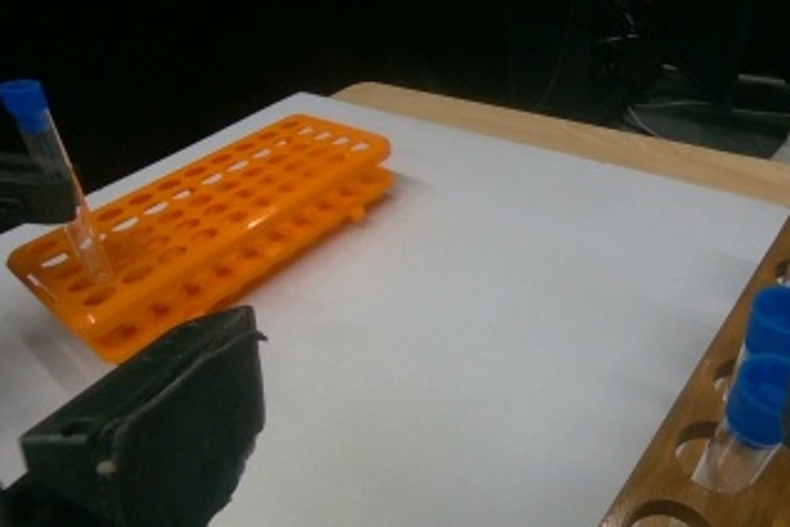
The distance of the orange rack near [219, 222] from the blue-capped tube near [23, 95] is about 4.8 in.
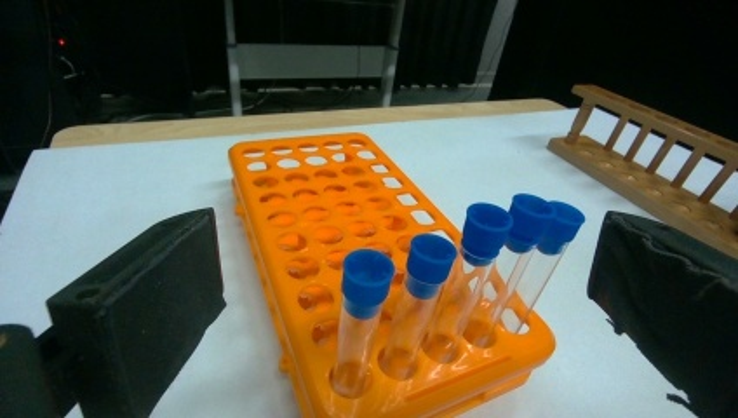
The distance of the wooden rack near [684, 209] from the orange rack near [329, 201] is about 14.7 in.
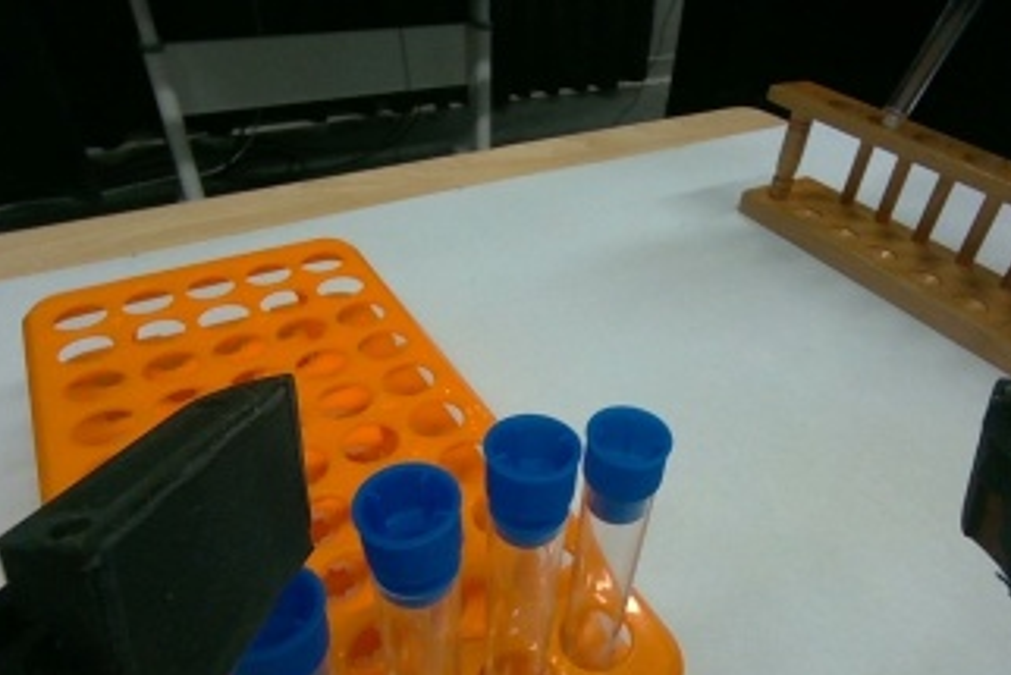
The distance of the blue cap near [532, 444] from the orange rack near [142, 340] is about 7.7 in.
